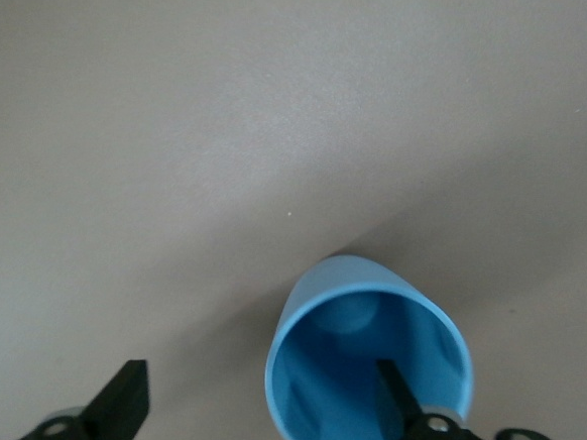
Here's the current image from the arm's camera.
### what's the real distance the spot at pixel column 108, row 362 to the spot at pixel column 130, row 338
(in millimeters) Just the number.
24

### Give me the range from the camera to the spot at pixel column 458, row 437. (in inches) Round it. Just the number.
4

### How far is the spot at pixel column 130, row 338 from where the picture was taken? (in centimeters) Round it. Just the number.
25

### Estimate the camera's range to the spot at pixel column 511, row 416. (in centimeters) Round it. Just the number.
25

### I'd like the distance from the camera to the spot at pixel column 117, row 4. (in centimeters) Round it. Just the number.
22

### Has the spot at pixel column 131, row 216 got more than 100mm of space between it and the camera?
yep

